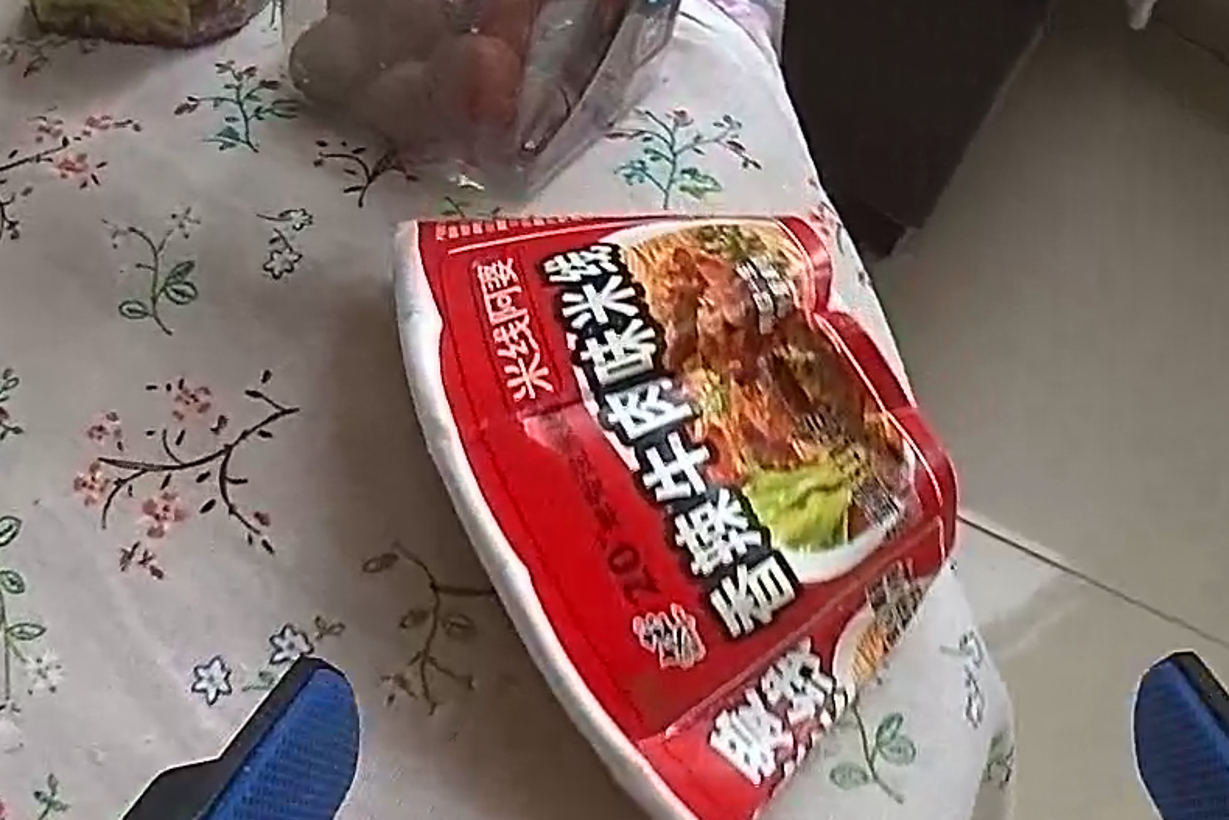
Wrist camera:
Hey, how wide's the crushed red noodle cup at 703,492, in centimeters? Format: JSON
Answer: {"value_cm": 8}
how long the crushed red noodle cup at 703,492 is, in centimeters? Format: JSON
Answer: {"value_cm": 12}
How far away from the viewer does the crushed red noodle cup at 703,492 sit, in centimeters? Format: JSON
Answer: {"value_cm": 17}
